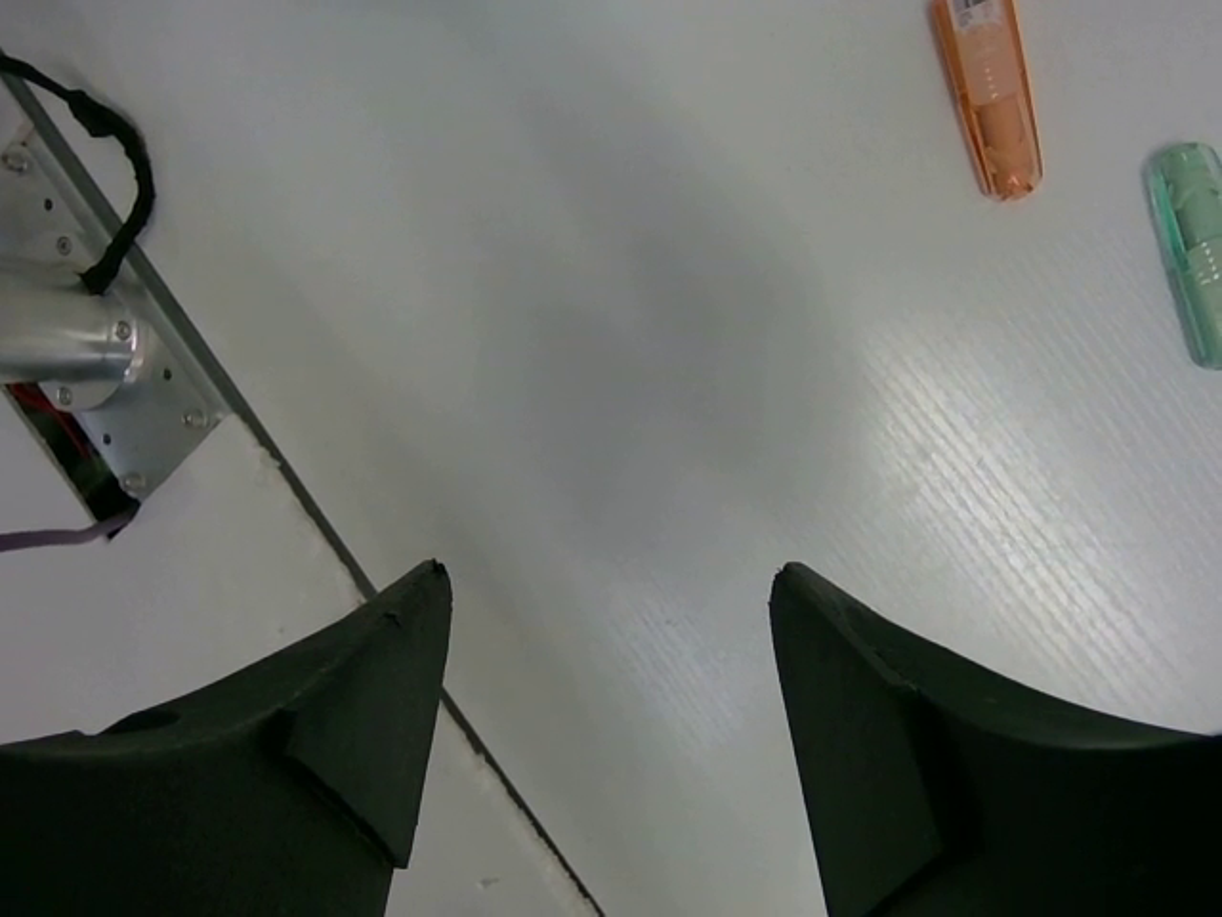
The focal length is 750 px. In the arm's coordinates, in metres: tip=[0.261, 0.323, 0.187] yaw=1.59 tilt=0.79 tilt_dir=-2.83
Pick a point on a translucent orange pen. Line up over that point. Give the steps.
Translucent orange pen: at (990, 96)
Where the gripper would land: (740, 468)
Gap right in the picture: about 0.096 m
Gap up in the picture: about 0.147 m
Picture right, in the arm's axes = (cos(yaw), sin(yaw)) = (cos(1.59), sin(1.59)) = (-0.019, 1.000)
Picture up, in the arm's axes = (-sin(yaw), cos(yaw)) = (-1.000, -0.019)
Move = gap right * picture right + gap up * picture up = 0.096 * (-0.019, 1.000) + 0.147 * (-1.000, -0.019) = (-0.149, 0.093) m
Target = tip + move = (0.261, 0.323) + (-0.149, 0.093) = (0.112, 0.416) m
Length of the move = sqrt((-0.149)^2 + 0.093^2) = 0.176 m
Already lined up (within 0.02 m)? 0.176 >= 0.02, so no
